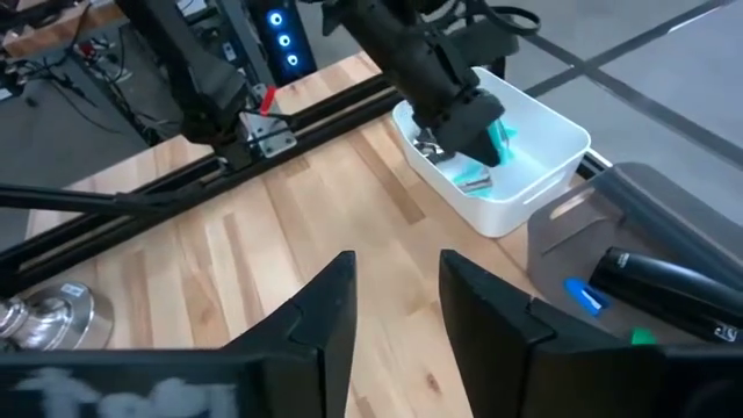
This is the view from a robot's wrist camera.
* **claw alignment to the black stapler at (662,285):** 24.1 cm to the right, 11.9 cm down
* **forward distance from fingertips along the gripper's axis to the black stapler at (662,285):** 18.3 cm
